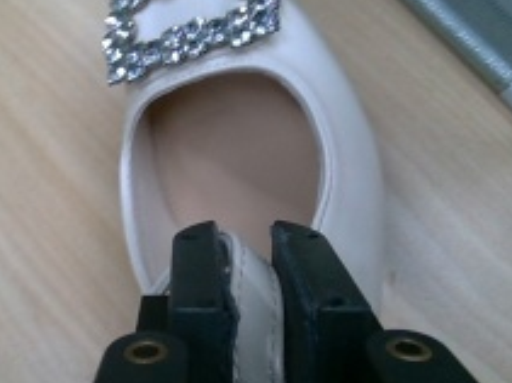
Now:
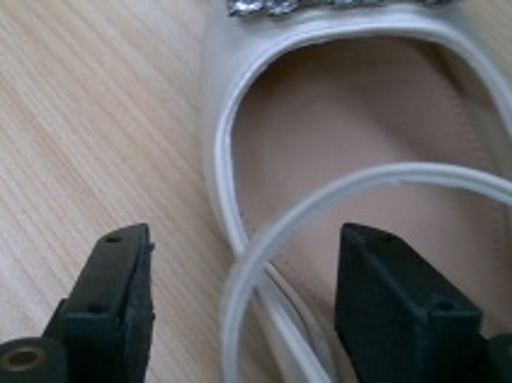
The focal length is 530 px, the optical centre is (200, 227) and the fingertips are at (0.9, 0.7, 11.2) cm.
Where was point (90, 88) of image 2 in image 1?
[71, 107]
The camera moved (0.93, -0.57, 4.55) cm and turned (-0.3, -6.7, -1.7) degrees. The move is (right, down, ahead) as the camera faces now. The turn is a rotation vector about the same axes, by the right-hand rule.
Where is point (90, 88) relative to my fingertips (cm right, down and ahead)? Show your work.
Same point in image 1: (71, 107)
Lens distortion: small
Without the rotation = (71, 107) rotated by (0.3, 6.7, 1.7) degrees = (139, 104)
Disparity in x = 139 - 90 = 49 px
Pixels from centre = 139 - 200 = -61 px
Depth = (focal length * move right - pixels from centre * move ahead) / disparity = (530 * 0.93 - (-61) * 4.55) / 49 = (492.9 - (-277.55)) / 49 = 770.45 / 49 = 15.7 cm
Right of the camera = (x - centre x) * depth / focal length = (90 - 200) * 15.7 / 530 = -3.3 cm
Down from the camera = (y - centre y) * depth / focal length = (88 - 227) * 15.7 / 530 = -4.1 cm
From the fingertips = (right, down, depth) - fingertips = (-3.3, -4.1, 15.7) - (0.9, 0.7, 11.2) = (-4.2, -4.8, 4.5) cm
Would the fingertips close on that exact spot? no
